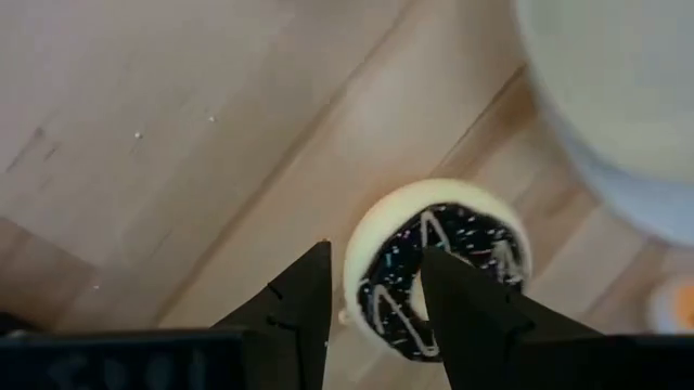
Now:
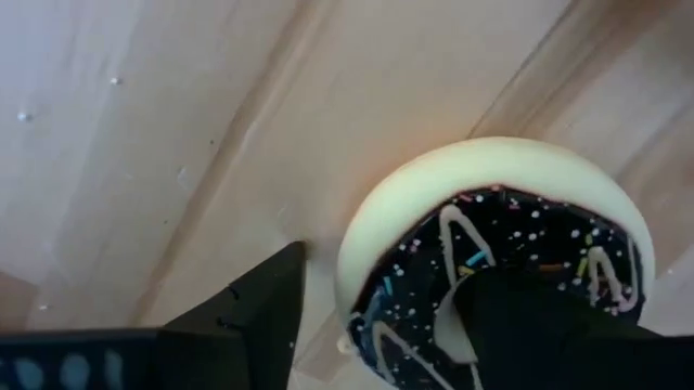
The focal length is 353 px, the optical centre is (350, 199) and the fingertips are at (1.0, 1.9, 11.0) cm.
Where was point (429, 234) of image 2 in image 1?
[414, 227]
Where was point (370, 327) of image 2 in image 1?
[373, 290]
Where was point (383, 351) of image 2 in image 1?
[379, 307]
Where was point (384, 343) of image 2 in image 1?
[380, 302]
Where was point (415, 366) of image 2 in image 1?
[398, 320]
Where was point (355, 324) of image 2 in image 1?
[363, 288]
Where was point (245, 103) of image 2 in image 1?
[295, 142]
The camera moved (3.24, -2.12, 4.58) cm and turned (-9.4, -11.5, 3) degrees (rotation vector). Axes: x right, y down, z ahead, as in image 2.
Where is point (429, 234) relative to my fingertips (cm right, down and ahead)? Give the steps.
In image 1: (414, 227)
Lens distortion: small
Corrected for the turn = (414, 227) rotated by (9.4, 11.5, -3) degrees = (491, 163)
Shift in y = 163 - 234 = -71 px
Pixels from centre = 163 - 199 = -36 px
Depth = (focal length · move down - pixels from centre · move ahead) / shift = (353 · (-2.12) - (-36) · 4.58) / (-71) = (-748.36 - (-164.88)) / (-71) = -583.48 / (-71) = 8.2 cm
Right of the camera = (x - centre x) · depth / focal length = (429 - 350) · 8.2 / 353 = 1.8 cm
Down from the camera = (y - centre y) · depth / focal length = (234 - 199) · 8.2 / 353 = 0.8 cm
Offset = (right, down, depth) - fingertips = (1.8, 0.8, 8.2) - (1.0, 1.9, 11.0) = (0.8, -1.1, -2.8) cm
If I closed now, would that point be between the fingertips? no
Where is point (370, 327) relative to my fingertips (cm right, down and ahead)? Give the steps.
In image 1: (373, 290)
Lens distortion: small
Corrected for the turn = (373, 290) rotated by (9.4, 11.5, -3) degrees = (448, 229)
Shift in y = 229 - 327 = -98 px
Pixels from centre = 229 - 199 = 30 px
Depth = (focal length · move down - pixels from centre · move ahead) / shift = (353 · (-2.12) - 30 · 4.58) / (-98) = (-748.36 - 137.4) / (-98) = -885.76 / (-98) = 9.0 cm
Right of the camera = (x - centre x) · depth / focal length = (370 - 350) · 9.0 / 353 = 0.5 cm
Down from the camera = (y - centre y) · depth / focal length = (327 - 199) · 9.0 / 353 = 3.3 cm
Offset = (right, down, depth) - fingertips = (0.5, 3.3, 9.0) - (1.0, 1.9, 11.0) = (-0.5, 1.4, -2.0) cm
If I closed now, would that point be between the fingertips? yes
